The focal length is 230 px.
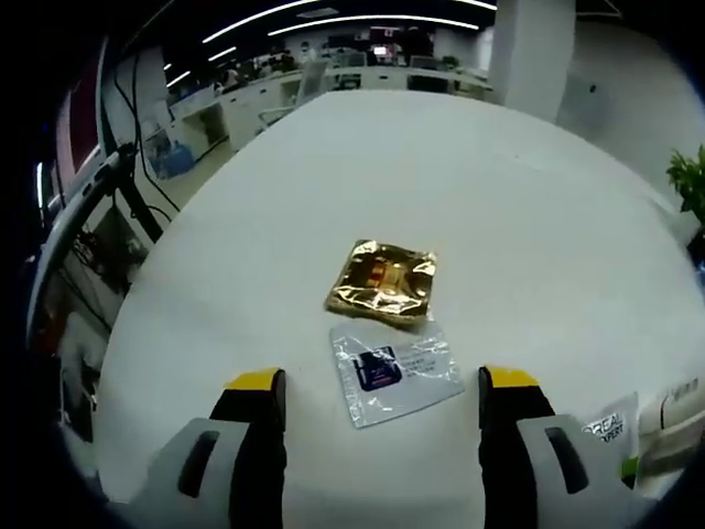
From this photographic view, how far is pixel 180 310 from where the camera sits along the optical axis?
0.468ft

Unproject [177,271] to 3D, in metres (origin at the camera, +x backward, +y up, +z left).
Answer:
(-0.167, 0.000, 0.195)

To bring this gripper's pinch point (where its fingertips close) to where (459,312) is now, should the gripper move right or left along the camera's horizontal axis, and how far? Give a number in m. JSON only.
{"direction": "right", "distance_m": 0.057}

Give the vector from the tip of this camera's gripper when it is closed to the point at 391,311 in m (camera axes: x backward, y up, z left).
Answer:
(-0.020, 0.026, -0.012)

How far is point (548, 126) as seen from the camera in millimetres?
542

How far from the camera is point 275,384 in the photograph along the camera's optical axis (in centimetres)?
8.8

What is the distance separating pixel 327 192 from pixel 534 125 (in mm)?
724

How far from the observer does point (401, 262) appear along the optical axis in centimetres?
16.7

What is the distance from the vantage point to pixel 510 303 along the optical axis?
5.69 inches

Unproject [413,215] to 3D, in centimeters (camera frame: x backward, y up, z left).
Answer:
(-20.0, 4.9, -3.3)

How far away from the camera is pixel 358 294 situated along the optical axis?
15.2 centimetres

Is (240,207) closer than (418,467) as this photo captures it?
No

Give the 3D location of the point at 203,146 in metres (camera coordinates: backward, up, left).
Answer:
(-2.166, 1.704, 2.351)

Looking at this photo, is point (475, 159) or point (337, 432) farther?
point (475, 159)

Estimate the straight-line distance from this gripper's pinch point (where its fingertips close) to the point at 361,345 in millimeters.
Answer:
12

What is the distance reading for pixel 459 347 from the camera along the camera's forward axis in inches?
5.05

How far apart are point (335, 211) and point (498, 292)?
0.15 meters

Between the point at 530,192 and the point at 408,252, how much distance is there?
0.20m

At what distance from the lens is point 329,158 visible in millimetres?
277

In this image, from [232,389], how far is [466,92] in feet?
11.07

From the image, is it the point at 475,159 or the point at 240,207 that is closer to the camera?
the point at 240,207

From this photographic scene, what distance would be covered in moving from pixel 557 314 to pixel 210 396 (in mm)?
251

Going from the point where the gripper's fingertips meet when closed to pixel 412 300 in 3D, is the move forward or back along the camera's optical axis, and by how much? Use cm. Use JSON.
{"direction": "forward", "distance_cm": 2.4}

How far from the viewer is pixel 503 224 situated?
194 millimetres

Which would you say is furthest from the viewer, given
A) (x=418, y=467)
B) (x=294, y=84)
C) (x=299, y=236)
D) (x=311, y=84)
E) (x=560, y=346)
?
(x=294, y=84)

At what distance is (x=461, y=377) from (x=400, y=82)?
214.0cm

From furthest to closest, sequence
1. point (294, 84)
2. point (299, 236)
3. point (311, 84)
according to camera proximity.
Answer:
point (294, 84) > point (311, 84) > point (299, 236)
